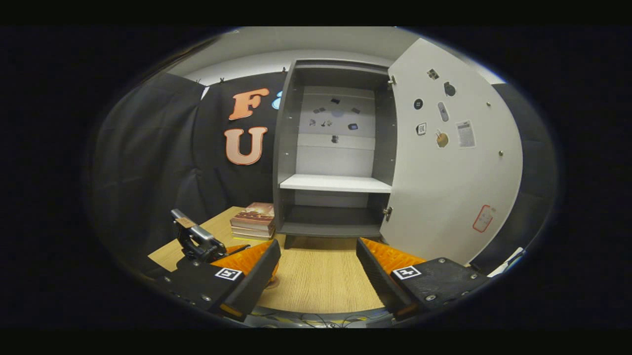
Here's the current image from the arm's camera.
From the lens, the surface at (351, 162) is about 77.2 centimetres away.
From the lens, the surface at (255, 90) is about 76.3 centimetres away.
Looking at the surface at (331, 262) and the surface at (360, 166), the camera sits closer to the surface at (331, 262).
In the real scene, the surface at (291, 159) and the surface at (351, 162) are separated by 32.1 centimetres, point to point.
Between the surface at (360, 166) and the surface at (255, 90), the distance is 95.9 centimetres.
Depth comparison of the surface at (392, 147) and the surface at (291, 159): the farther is the surface at (291, 159).
